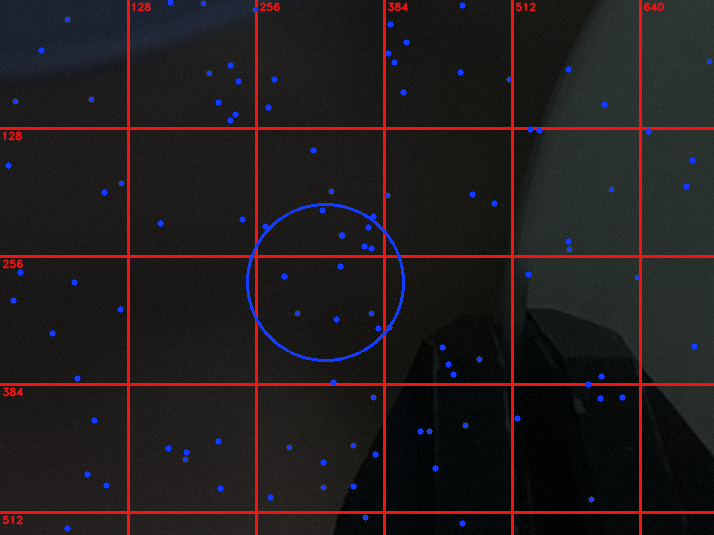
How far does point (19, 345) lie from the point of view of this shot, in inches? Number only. 4.5
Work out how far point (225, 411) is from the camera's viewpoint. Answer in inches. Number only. 4.8
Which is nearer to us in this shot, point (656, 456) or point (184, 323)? point (656, 456)
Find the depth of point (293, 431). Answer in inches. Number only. 4.9
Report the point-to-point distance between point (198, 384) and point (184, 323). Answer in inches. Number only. 0.3
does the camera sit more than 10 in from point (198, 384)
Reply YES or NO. NO.
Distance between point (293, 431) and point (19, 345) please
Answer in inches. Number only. 1.5
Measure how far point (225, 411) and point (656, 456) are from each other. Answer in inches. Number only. 2.5
